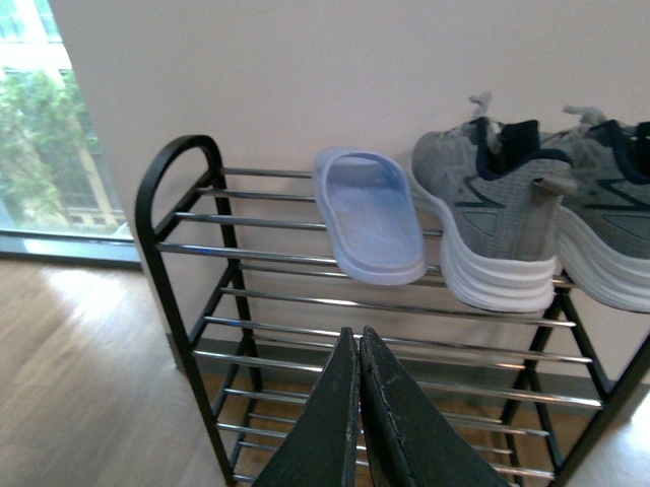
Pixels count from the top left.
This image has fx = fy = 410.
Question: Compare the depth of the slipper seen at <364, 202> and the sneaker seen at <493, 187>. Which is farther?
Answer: slipper

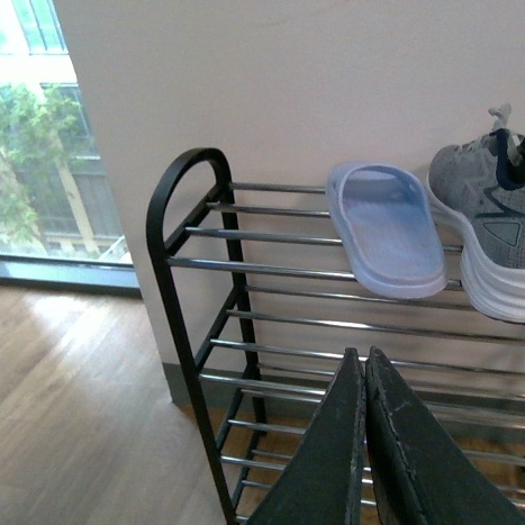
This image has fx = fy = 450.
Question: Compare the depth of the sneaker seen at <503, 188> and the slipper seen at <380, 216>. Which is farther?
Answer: slipper

